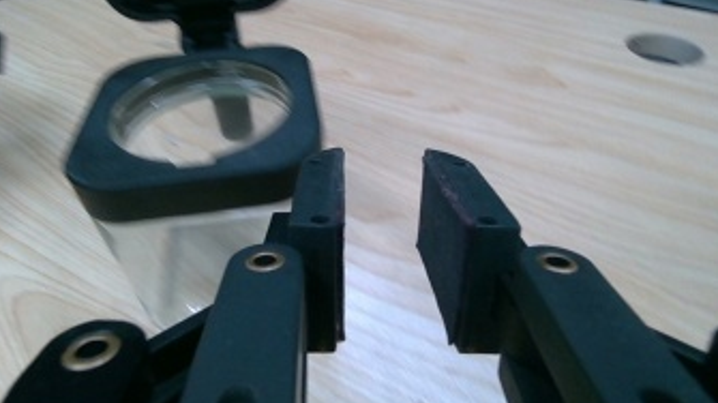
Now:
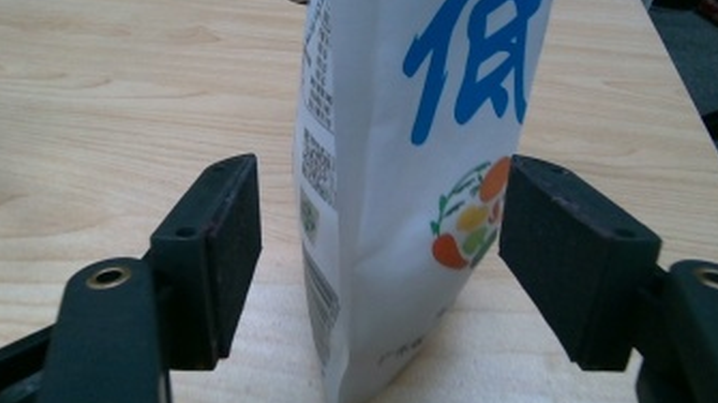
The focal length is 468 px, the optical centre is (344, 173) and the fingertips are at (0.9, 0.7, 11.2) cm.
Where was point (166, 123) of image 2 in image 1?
[532, 170]
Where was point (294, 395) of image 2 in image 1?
out of view
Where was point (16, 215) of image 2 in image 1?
[397, 236]
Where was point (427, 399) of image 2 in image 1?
out of view
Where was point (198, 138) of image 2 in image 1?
[576, 198]
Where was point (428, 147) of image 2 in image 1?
out of view
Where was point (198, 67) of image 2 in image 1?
[549, 113]
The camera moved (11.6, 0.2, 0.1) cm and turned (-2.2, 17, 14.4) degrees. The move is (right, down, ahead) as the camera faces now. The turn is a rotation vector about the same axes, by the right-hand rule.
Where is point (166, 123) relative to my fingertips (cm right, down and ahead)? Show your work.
Match in image 1: (532, 170)
Lens distortion: small
Corrected for the turn = (532, 170) rotated by (2.2, -17, -14.4) degrees = (377, 126)
Shift in x = 377 - 166 = 211 px
Pixels from centre = 377 - 344 = 33 px
Depth = (focal length * move right - pixels from centre * move ahead) / shift = (468 * 11.6 - 33 * 0.1) / 211 = (5428.8 - 3.3) / 211 = 5425.5 / 211 = 25.7 cm
Right of the camera = (x - centre x) * depth / focal length = (166 - 344) * 25.7 / 468 = -9.8 cm
Down from the camera = (y - centre y) * depth / focal length = (123 - 173) * 25.7 / 468 = -2.7 cm
From the fingertips = (right, down, depth) - fingertips = (-9.8, -2.7, 25.7) - (0.9, 0.7, 11.2) = (-10.7, -3.4, 14.5) cm
Between the fingers? no
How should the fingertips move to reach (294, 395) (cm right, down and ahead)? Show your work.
Match in image 1: out of view, so can't triangulate
Depth by eye ~ 15.0 cm
Right of the camera = (x - centre x) * depth / focal length = (294 - 344) * 15.0 / 468 = -1.6 cm
Down from the camera = (y - centre y) * depth / focal length = (395 - 173) * 15.0 / 468 = 7.1 cm
From the fingertips = (right, down, depth) - fingertips = (-1.6, 7.1, 15.0) - (0.9, 0.7, 11.2) = (-2.5, 6.4, 3.8) cm
Between the fingers? no
